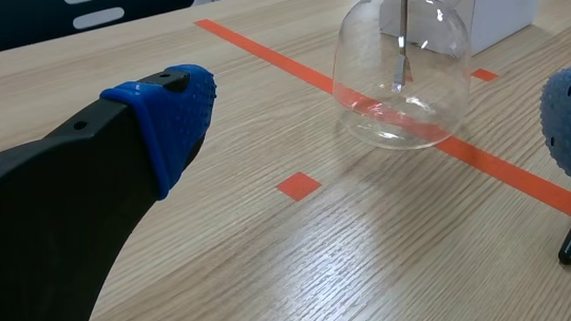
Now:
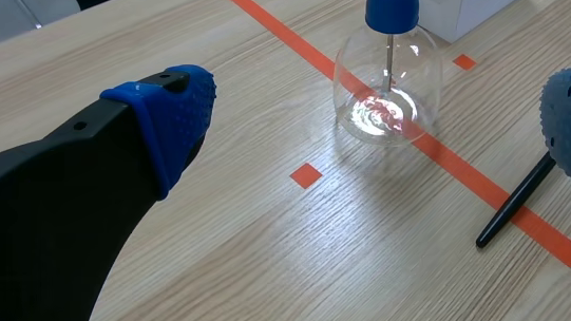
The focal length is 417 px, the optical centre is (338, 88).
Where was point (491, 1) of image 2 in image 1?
[502, 18]
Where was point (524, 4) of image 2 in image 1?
[535, 31]
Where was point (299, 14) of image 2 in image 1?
[288, 41]
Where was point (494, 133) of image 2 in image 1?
[540, 136]
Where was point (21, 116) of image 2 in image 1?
out of view
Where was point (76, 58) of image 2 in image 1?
[15, 79]
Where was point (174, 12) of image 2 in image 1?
[145, 42]
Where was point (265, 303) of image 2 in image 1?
out of view
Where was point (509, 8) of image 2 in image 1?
[520, 34]
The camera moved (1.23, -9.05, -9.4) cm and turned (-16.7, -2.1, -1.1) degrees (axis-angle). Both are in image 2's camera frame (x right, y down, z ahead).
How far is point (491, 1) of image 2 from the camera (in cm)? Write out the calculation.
In image 1: (502, 18)
Lens distortion: small
Without the rotation = (502, 18) rotated by (16.7, 2.1, 1.1) degrees = (540, -116)
Shift in y = -116 - 1 = -117 px
Pixels from centre = -116 - 88 = -204 px
Depth = (focal length × move down - pixels from centre × move ahead) / shift = (417 × (-9.05) - (-204) × (-9.4)) / (-117) = (-3773.85 - 1917.6) / (-117) = -5691.45 / (-117) = 48.6 cm
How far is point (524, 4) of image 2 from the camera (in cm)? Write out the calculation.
In image 1: (535, 31)
Lens distortion: small
Without the rotation = (535, 31) rotated by (16.7, 2.1, 1.1) degrees = (575, -100)
Shift in y = -100 - 4 = -104 px
Pixels from centre = -100 - 88 = -188 px
Depth = (focal length × move down - pixels from centre × move ahead) / shift = (417 × (-9.05) - (-188) × (-9.4)) / (-104) = (-3773.85 - 1767.2) / (-104) = -5541.05 / (-104) = 53.3 cm
